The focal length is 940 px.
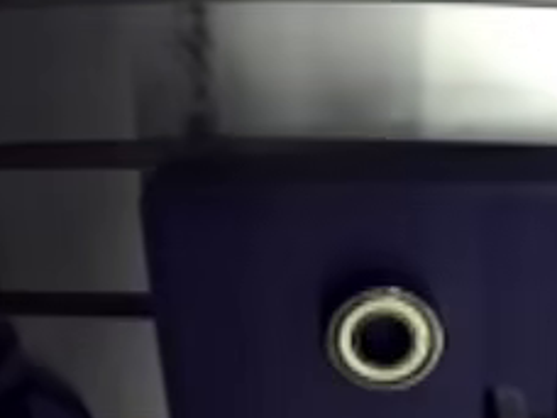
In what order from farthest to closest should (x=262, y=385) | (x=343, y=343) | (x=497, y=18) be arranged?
(x=262, y=385) → (x=343, y=343) → (x=497, y=18)

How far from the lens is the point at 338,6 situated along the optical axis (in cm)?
25.7

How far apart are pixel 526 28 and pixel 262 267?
0.10 m

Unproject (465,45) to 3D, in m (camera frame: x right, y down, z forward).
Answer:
(0.051, -0.046, 0.256)

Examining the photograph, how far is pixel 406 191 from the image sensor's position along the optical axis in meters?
0.25

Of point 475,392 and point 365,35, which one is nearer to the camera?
point 365,35

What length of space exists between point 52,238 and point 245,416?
3.32 inches

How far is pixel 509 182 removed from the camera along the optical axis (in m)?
0.24

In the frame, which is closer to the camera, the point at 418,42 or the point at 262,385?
the point at 418,42

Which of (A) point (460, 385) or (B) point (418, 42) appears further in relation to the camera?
(A) point (460, 385)

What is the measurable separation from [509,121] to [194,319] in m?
0.11

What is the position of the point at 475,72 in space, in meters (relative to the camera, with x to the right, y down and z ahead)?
(0.055, -0.039, 0.258)

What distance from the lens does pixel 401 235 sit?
271 mm

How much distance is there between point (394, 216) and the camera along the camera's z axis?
27.0cm

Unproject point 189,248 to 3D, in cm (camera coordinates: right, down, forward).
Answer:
(-2.7, 1.1, 28.0)

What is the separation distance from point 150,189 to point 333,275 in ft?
0.21

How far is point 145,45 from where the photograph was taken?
0.875 ft

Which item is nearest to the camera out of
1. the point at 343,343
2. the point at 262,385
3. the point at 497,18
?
the point at 497,18

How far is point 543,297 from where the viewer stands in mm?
273

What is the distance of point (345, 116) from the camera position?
0.27 metres

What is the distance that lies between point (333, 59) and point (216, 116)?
38mm

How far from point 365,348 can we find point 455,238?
0.140ft

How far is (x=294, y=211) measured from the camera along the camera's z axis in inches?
10.74
